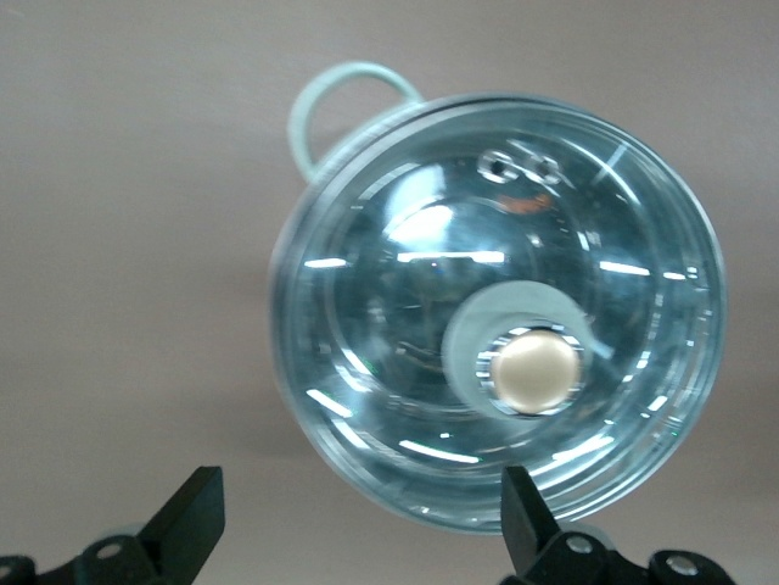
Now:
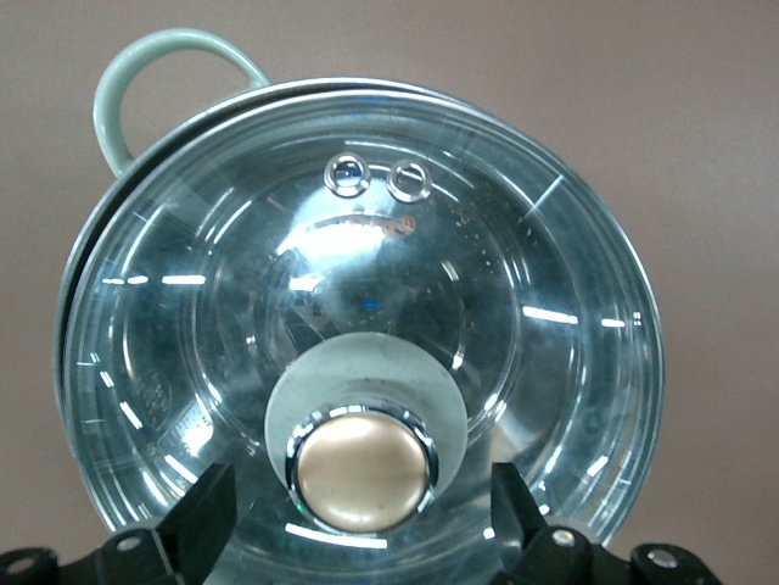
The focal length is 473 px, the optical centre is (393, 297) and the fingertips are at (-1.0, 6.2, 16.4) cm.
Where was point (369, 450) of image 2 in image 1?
[543, 355]
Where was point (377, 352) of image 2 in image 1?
[526, 292]
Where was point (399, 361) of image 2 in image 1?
[542, 297]
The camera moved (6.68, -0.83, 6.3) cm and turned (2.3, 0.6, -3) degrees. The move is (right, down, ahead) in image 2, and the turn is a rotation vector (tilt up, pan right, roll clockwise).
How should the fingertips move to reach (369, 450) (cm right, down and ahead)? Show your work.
Same point in image 1: (543, 355)
Lens distortion: small
Corrected for the turn = (543, 355) rotated by (-2.3, -0.6, 3) degrees = (535, 382)
Parallax in x = 535 - 369 = 166 px
Pixels from centre = 535 - 393 = 142 px
Depth = (focal length * move right - pixels from centre * move ahead) / parallax = (473 * 6.68 - 142 * 6.3) / 166 = (3159.64 - 894.6) / 166 = 2265.04 / 166 = 13.6 cm
Right of the camera = (x - centre x) * depth / focal length = (369 - 393) * 13.6 / 473 = -0.7 cm
Down from the camera = (y - centre y) * depth / focal length = (450 - 297) * 13.6 / 473 = 4.4 cm
Offset = (right, down, depth) - fingertips = (-0.7, 4.4, 13.6) - (-1.0, 6.2, 16.4) = (0.3, -1.8, -2.8) cm
Between the fingers? no
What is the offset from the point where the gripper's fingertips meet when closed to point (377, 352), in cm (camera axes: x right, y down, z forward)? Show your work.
Same point in image 1: (526, 292)
Lens distortion: small
Corrected for the turn = (526, 292) rotated by (-2.3, -0.6, 3) degrees = (520, 318)
Parallax in x = 520 - 377 = 143 px
Pixels from centre = 520 - 393 = 127 px
Depth = (focal length * move right - pixels from centre * move ahead) / parallax = (473 * 6.68 - 127 * 6.3) / 143 = (3159.64 - 800.1) / 143 = 2359.54 / 143 = 16.5 cm
Right of the camera = (x - centre x) * depth / focal length = (377 - 393) * 16.5 / 473 = -0.6 cm
Down from the camera = (y - centre y) * depth / focal length = (352 - 297) * 16.5 / 473 = 1.9 cm
Offset = (right, down, depth) - fingertips = (-0.6, 1.9, 16.5) - (-1.0, 6.2, 16.4) = (0.4, -4.3, 0.1) cm
Between the fingers? no
